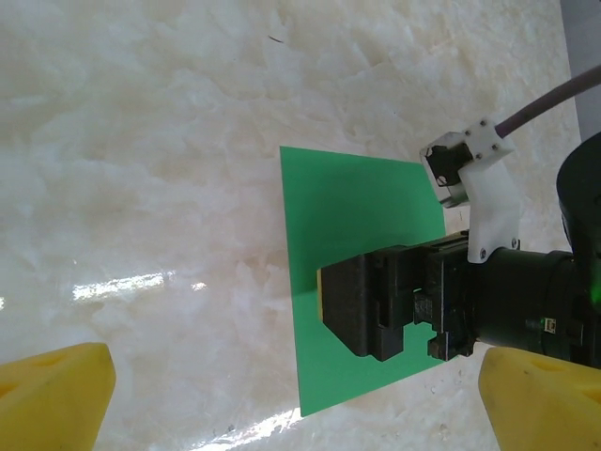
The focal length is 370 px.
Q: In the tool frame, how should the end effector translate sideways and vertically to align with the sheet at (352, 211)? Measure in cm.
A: right 4.5 cm, down 4.7 cm
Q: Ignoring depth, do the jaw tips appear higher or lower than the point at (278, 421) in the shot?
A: higher
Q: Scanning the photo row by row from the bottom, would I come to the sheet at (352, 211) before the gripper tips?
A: no
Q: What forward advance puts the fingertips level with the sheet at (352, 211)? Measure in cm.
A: 20.6 cm
